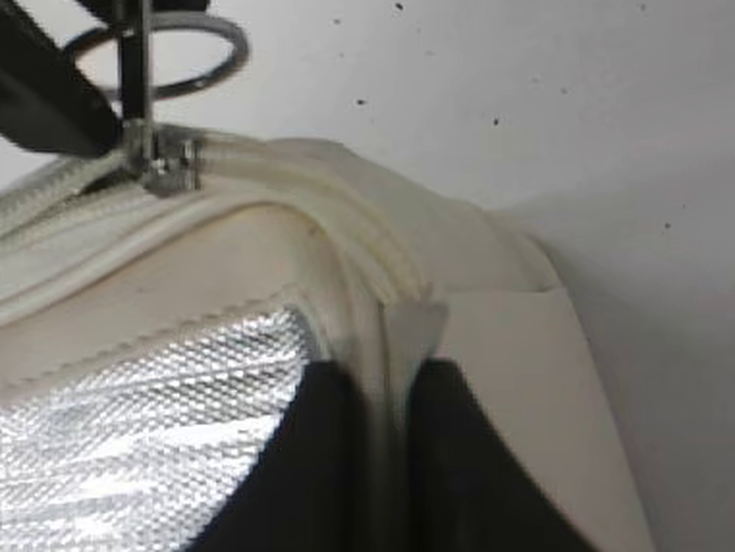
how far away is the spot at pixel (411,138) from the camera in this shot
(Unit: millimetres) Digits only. 251
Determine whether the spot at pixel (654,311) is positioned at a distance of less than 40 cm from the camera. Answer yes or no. yes
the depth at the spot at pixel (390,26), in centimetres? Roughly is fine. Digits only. 25
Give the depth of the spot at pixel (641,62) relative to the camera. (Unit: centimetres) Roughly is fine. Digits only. 23
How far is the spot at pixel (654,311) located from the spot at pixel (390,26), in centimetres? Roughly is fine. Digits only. 10
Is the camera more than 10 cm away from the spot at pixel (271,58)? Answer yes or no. yes
